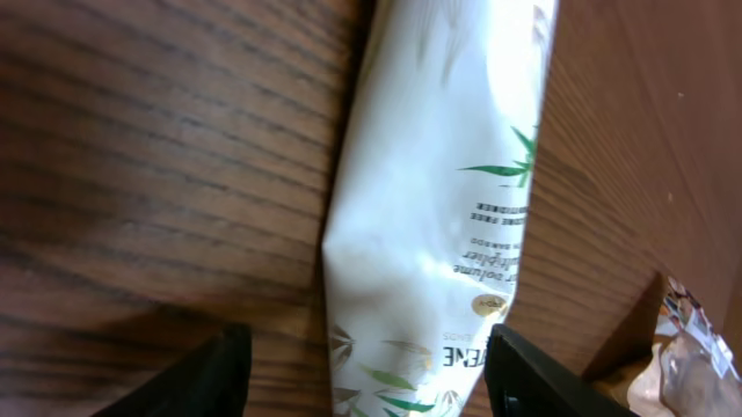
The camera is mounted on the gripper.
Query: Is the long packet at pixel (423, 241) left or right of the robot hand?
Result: Right.
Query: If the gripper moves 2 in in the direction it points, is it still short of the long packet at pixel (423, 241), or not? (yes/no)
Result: No.
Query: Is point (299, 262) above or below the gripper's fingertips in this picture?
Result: Above.
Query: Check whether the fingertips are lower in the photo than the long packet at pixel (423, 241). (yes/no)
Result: Yes.
